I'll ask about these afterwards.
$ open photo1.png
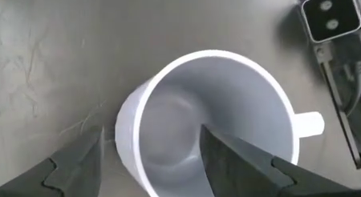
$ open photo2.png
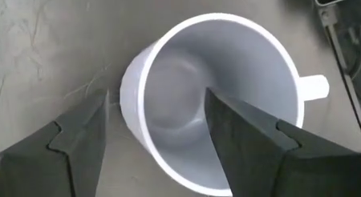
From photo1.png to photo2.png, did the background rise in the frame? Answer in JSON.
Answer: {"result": "yes"}
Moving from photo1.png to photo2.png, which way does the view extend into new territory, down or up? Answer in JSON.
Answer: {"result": "down"}
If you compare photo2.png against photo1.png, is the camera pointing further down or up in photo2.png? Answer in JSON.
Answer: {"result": "down"}
